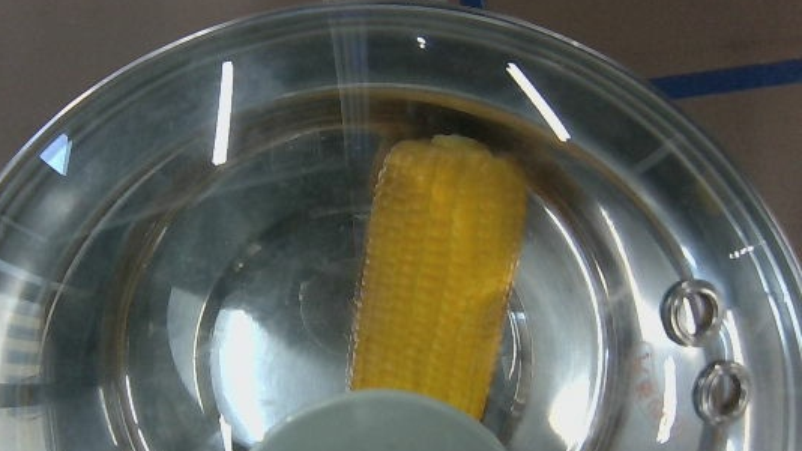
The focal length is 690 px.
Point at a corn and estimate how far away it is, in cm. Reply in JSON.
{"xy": [446, 227], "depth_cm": 21.6}
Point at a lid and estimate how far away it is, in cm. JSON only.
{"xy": [143, 302], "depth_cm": 24.9}
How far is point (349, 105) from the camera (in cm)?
20.3
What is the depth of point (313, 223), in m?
0.272
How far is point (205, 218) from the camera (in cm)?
24.7
